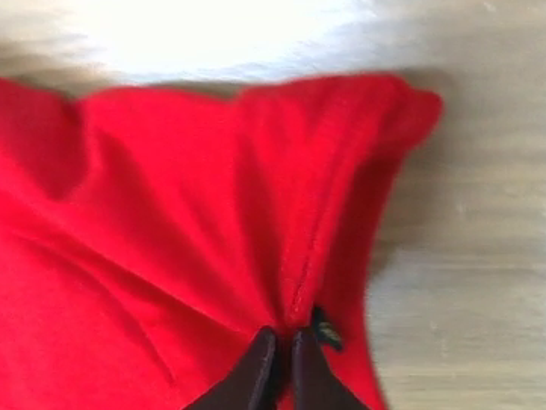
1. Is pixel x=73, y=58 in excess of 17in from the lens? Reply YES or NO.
NO
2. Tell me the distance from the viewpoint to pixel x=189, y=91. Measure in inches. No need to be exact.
About 8in from the camera.
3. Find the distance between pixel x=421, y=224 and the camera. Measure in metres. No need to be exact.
Somewhere near 0.18m.
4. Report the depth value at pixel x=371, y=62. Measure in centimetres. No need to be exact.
Maybe 17cm.
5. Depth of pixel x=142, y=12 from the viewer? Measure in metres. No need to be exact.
Close to 0.19m.
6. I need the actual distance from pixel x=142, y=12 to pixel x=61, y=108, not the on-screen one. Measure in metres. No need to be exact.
Close to 0.04m.
